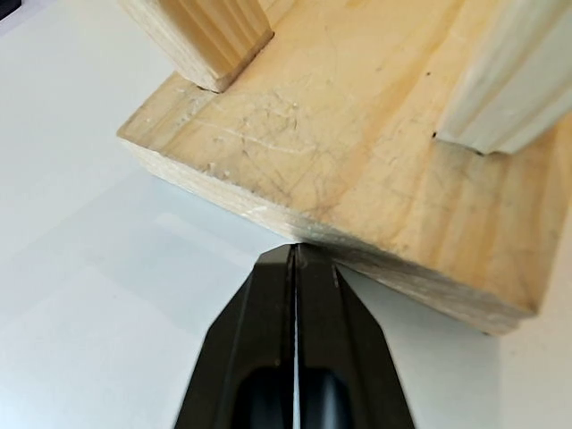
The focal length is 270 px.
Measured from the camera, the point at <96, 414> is 0.09m away.
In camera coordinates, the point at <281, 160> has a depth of 0.09m.
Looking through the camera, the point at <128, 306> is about 0.11m away.
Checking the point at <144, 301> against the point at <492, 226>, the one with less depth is the point at <492, 226>.
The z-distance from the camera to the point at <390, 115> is 0.09m.
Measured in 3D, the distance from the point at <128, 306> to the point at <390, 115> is 0.12m.
